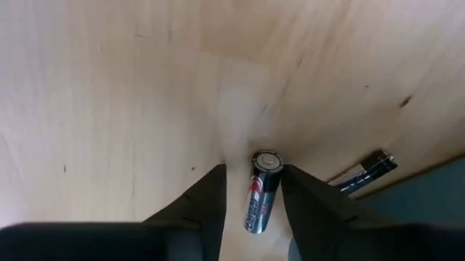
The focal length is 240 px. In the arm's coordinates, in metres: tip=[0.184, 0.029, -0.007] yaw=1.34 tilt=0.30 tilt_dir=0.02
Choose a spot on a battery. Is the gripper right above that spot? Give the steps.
Battery: at (262, 192)
Spot straight below the gripper: (256, 172)
Error right in the image ~ 0.003 m
Error up in the image ~ -0.007 m
Image right, in the arm's axes = (cos(yaw), sin(yaw)) = (cos(1.34), sin(1.34)) = (0.229, 0.973)
Image up, in the arm's axes = (-sin(yaw), cos(yaw)) = (-0.973, 0.229)
Move = error right * image right + error up * image up = 0.003 * (0.229, 0.973) + (-0.007) * (-0.973, 0.229) = (0.007, 0.001) m
Target = tip + move = (0.184, 0.029) + (0.007, 0.001) = (0.191, 0.030) m
Length of the move = sqrt(0.007**2 + 0.001**2) = 0.007 m
Lined up (within 0.02 m)? 0.007 < 0.02, so yes
